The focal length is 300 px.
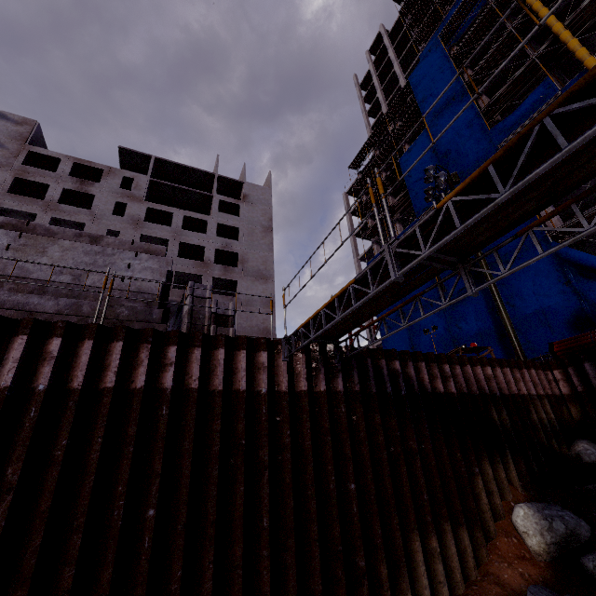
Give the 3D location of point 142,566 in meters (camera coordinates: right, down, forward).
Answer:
(-2.44, 4.20, 4.66)

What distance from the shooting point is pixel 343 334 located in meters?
7.39

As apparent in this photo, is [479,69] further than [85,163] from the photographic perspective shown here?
No

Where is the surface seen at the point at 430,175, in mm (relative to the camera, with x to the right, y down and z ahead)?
(7619, -7031, 17109)

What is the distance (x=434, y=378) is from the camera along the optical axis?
9.00 metres

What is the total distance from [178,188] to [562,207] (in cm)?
4137

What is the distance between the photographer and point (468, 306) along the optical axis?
21.8 meters

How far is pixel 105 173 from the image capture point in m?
34.4

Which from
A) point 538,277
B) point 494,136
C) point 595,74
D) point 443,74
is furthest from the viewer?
point 443,74

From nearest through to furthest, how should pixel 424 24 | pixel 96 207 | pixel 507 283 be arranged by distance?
pixel 507 283 → pixel 96 207 → pixel 424 24

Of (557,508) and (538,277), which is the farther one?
(538,277)

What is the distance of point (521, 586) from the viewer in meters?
6.34

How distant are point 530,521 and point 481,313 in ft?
53.1

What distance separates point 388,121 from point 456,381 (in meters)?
36.2

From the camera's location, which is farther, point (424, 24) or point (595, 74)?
point (424, 24)

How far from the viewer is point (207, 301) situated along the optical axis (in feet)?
25.2

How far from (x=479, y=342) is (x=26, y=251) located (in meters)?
23.7

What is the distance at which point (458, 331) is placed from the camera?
2225 cm

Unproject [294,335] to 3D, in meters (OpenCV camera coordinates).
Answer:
(-0.08, 0.91, 7.22)

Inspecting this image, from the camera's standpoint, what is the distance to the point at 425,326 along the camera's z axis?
25.2m

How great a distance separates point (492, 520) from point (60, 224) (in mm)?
40746

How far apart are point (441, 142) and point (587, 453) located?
25450mm

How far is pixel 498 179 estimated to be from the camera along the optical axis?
2.81 m
